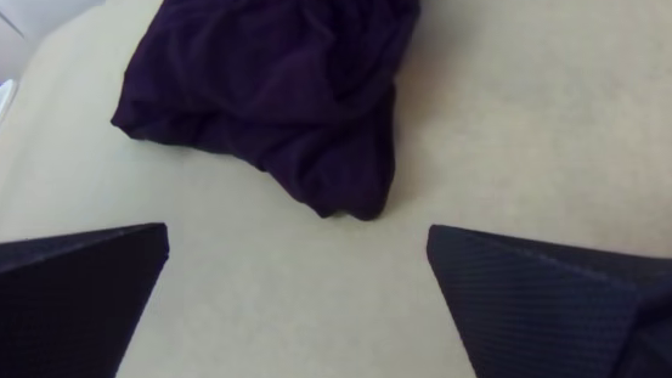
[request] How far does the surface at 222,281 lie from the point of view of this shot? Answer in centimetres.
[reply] 25.4
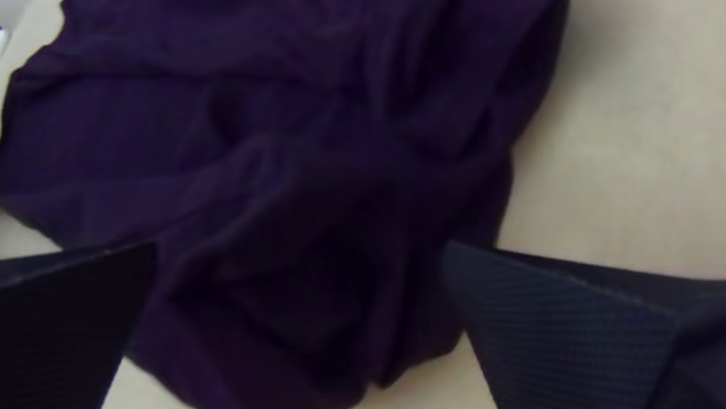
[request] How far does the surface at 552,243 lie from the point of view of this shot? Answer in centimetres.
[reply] 19.4
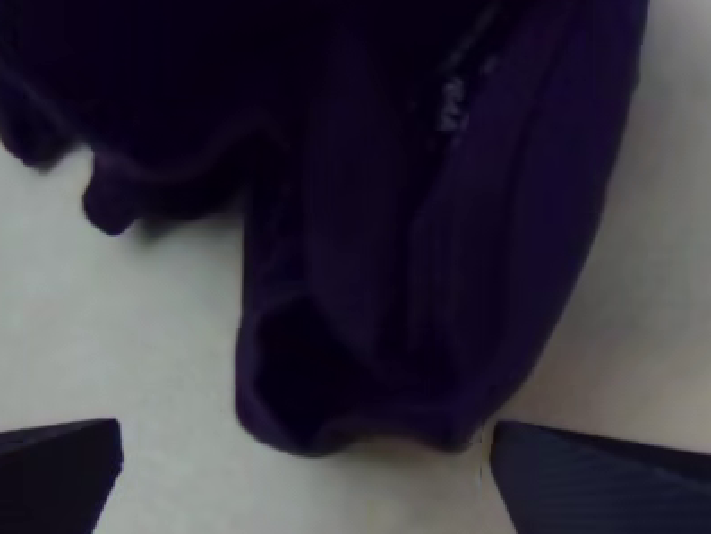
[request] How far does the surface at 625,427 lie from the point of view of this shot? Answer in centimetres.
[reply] 13.6
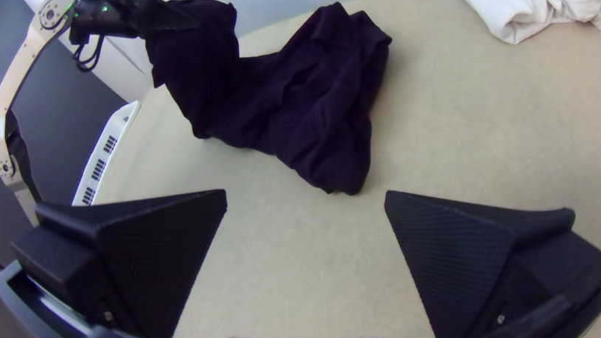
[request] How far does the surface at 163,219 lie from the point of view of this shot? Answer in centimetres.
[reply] 6.5
